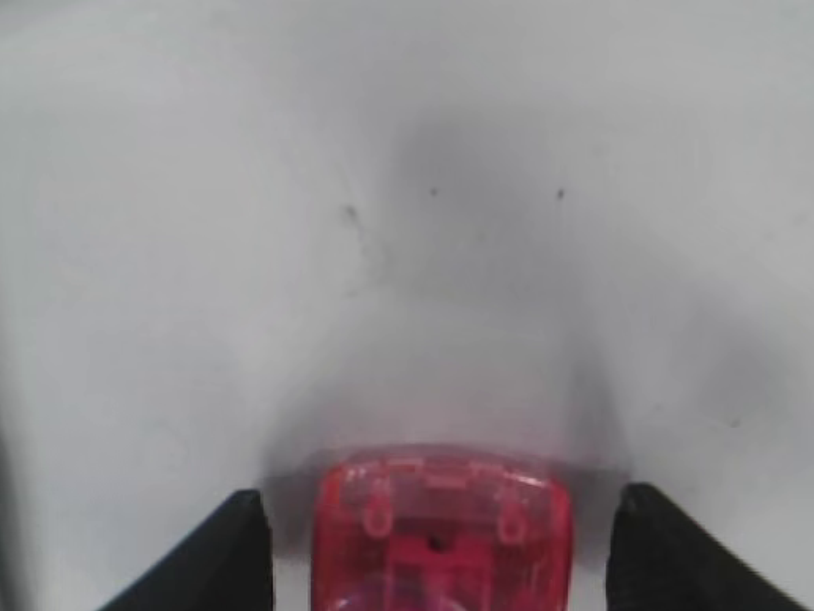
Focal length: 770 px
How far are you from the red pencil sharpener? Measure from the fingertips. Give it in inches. 0.5 in
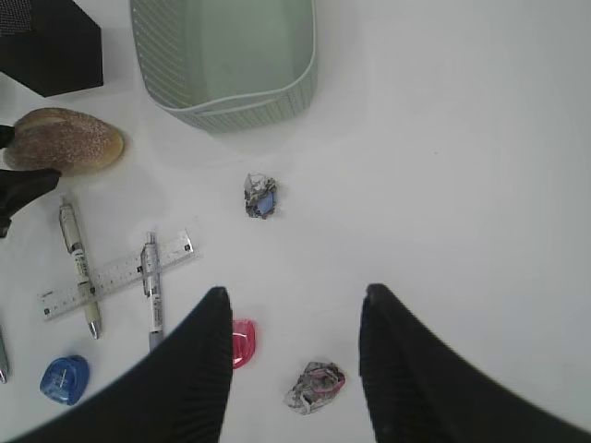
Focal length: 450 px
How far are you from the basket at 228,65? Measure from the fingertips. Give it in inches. 15.7 in
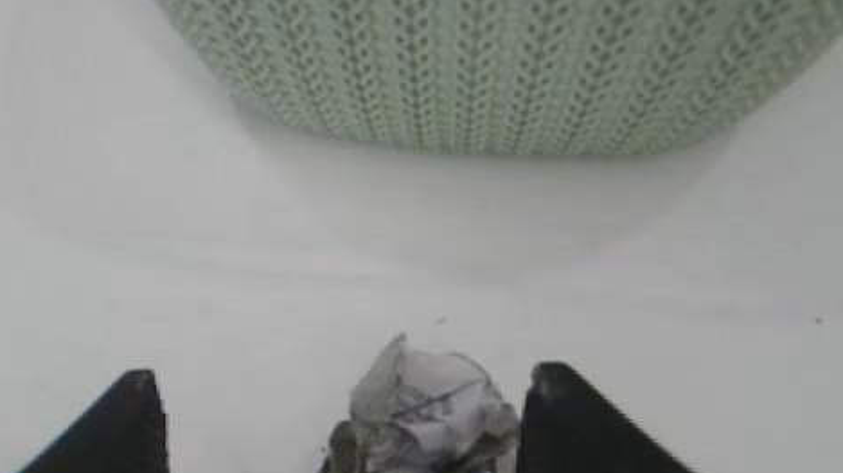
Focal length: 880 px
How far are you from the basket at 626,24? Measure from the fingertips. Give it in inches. 2.8 in
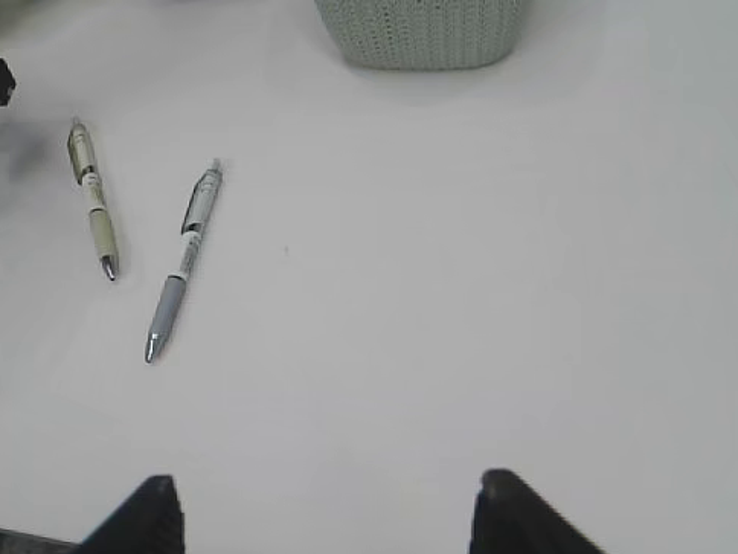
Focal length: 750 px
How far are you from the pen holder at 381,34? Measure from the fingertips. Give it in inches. 16.6 in
